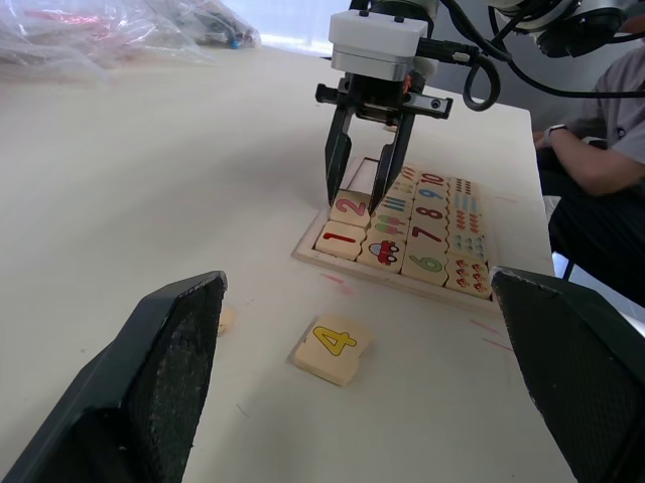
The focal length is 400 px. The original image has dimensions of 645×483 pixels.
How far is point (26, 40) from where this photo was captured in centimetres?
42.5

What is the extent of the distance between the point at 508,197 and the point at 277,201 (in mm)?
230

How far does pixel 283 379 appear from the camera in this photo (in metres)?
0.169

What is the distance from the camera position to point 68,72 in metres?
0.457

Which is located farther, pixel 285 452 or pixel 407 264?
pixel 407 264

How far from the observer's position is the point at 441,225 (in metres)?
0.300

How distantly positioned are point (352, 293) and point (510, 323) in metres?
0.132

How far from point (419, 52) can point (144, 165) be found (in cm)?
22.0

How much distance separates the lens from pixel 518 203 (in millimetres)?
373

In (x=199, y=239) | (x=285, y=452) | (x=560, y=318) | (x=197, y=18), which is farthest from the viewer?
(x=197, y=18)

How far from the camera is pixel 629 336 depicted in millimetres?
64

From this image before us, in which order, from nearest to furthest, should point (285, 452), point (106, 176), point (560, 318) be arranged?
point (560, 318) → point (285, 452) → point (106, 176)

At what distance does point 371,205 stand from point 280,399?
169 mm

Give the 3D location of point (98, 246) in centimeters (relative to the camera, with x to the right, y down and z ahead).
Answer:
(-12.7, 0.2, 22.0)

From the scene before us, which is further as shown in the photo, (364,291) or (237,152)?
(237,152)

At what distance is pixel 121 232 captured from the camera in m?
0.233

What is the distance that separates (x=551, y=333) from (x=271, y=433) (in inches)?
4.34

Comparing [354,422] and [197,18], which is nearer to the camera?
[354,422]

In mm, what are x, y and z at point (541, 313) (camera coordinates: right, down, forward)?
(45, 15, 81)

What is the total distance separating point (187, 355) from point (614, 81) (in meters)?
1.158

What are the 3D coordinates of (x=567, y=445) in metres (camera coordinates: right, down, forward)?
(0.046, 0.038, 0.073)

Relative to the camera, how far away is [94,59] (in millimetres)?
503

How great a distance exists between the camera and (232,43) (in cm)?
77.5
